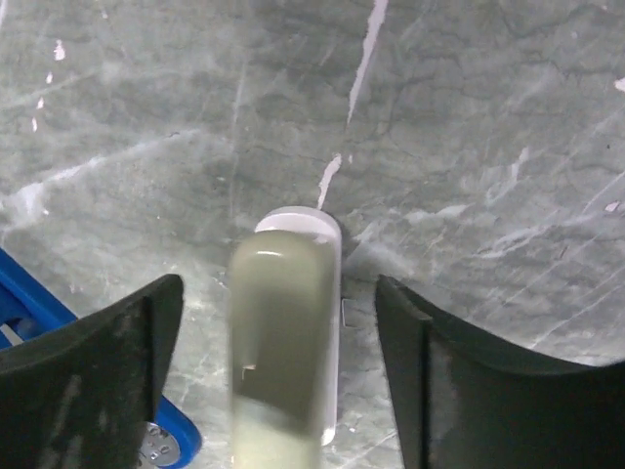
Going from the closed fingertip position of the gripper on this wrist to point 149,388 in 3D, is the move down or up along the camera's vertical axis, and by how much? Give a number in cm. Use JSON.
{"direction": "down", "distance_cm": 2.5}

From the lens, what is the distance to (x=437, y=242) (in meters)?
0.145

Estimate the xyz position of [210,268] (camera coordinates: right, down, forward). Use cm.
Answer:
(-4.0, 1.3, 16.5)

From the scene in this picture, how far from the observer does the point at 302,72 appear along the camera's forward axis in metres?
0.130

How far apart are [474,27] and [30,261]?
0.631 feet

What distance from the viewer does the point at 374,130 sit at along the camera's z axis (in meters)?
0.133

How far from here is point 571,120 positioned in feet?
0.404

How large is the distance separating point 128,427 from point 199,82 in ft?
0.338

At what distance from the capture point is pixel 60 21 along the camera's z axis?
0.136 metres

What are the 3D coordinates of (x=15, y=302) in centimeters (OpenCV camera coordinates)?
(-12.8, 2.9, 17.5)

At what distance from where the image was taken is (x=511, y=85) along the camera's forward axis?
0.400 feet

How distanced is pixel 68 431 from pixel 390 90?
0.117m

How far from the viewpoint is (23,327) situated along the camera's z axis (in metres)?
0.176

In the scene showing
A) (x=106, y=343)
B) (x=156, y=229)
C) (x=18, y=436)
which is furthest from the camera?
(x=156, y=229)

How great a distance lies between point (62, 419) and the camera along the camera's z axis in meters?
0.073

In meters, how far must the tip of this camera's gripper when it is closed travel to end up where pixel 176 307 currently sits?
0.036

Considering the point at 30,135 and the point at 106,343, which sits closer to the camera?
the point at 106,343

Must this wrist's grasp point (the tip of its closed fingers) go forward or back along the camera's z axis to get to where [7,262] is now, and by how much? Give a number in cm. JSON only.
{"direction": "forward", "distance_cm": 2.9}

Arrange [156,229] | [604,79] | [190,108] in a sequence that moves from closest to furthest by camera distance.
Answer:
[604,79]
[190,108]
[156,229]

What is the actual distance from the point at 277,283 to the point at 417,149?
6.1 centimetres

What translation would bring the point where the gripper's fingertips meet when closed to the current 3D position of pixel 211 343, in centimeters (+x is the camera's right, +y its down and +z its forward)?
(-3.1, 2.9, 3.1)

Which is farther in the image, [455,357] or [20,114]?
[20,114]

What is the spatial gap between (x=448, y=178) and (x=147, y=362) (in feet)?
0.345

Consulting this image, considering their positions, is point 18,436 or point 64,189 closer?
point 18,436

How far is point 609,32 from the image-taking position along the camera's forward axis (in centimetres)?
11.3

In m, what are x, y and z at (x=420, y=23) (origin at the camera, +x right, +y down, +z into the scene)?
(0.030, -0.059, 0.120)

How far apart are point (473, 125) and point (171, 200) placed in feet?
0.348
